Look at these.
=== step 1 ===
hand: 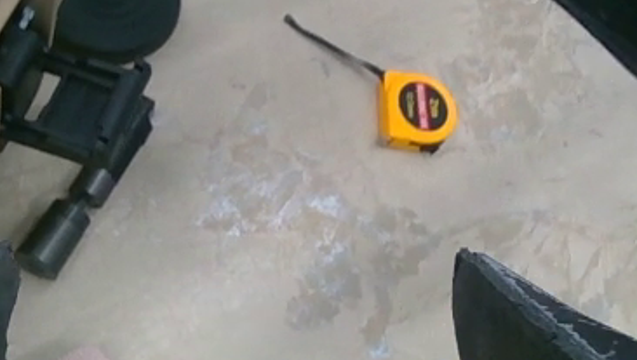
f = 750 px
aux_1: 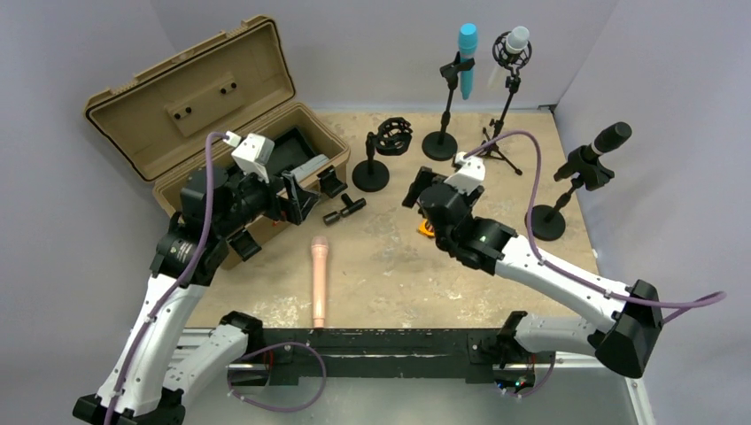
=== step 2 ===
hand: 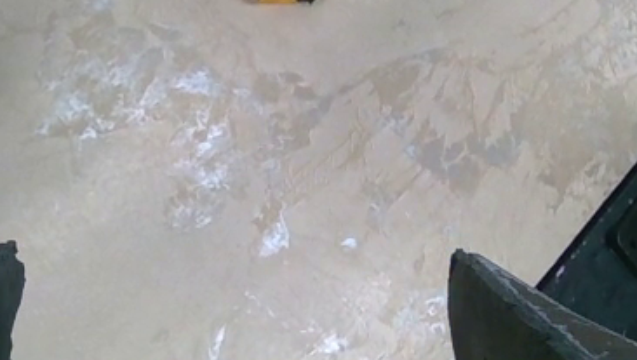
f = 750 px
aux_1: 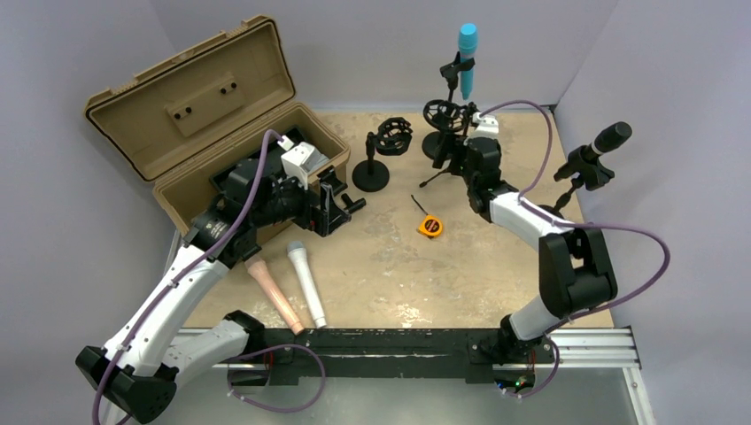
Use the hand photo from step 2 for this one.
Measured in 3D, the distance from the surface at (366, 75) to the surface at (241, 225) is 13 cm.
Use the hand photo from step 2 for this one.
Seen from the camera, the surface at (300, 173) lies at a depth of 45 cm.
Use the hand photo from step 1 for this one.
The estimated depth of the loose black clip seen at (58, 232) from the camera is 42 cm.
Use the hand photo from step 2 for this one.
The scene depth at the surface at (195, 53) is 44 cm.
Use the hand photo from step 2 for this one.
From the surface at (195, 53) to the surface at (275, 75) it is 5 cm.
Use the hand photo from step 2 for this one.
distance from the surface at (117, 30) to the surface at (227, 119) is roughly 8 cm
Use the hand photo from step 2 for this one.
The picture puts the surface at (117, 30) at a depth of 42 cm.
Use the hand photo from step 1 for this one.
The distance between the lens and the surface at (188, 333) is 45 cm.
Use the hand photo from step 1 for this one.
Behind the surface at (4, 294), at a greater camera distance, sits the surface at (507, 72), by 48 cm.
